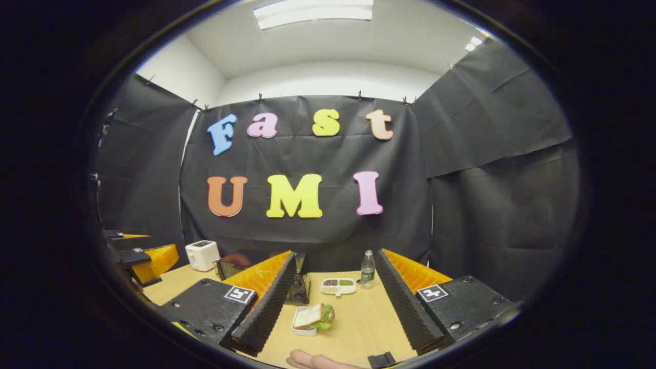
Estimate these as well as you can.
Measured from the camera, is the surface at (296, 199) farther than the surface at (223, 269)?
Answer: Yep.
The surface at (249, 104) and the surface at (469, 167): which of them is farther from the lens?
Answer: surface at (249, 104)
How far into the scene is the surface at (243, 127), counting from the camera, in cm?
Answer: 103.6
